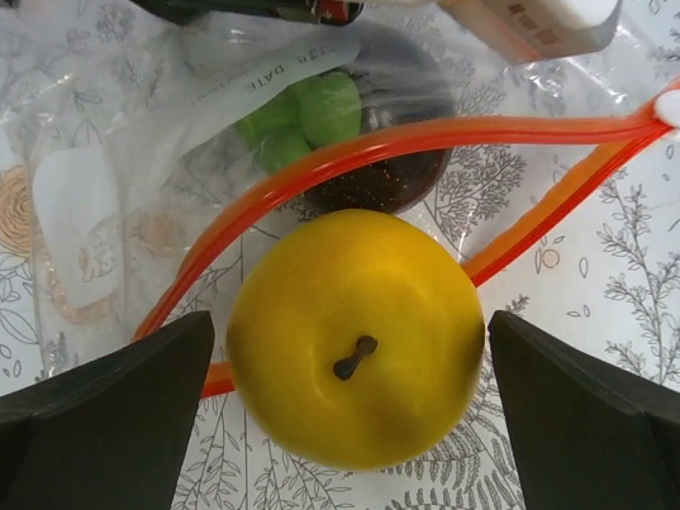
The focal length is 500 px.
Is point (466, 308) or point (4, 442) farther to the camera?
point (466, 308)

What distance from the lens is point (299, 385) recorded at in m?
0.131

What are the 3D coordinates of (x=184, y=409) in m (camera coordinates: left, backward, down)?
(0.039, -0.126, 0.039)

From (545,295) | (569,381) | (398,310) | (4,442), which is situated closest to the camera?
(4,442)

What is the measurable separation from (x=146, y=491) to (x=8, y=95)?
0.191 meters

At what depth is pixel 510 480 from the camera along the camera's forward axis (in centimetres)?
19.6

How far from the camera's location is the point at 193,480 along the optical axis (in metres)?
0.200

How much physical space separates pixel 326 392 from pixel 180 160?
0.417 feet

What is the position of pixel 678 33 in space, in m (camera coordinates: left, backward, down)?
(-0.145, -0.208, -0.095)

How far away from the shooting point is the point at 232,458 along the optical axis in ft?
0.658

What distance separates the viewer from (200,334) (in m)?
0.139

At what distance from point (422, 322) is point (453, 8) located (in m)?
0.076

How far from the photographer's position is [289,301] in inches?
5.29

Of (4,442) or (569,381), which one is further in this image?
(569,381)

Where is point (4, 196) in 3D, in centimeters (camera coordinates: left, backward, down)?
(14.1, -21.2, -2.5)

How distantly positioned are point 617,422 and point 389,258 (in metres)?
0.072

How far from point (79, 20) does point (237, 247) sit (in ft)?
0.397

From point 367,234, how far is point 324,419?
0.051m

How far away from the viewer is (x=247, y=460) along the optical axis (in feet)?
0.658

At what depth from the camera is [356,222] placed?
14.3 centimetres

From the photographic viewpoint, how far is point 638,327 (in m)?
0.199

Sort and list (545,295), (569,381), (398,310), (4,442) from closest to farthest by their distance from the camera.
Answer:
(4,442) < (569,381) < (398,310) < (545,295)

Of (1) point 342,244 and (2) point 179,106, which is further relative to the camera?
(2) point 179,106
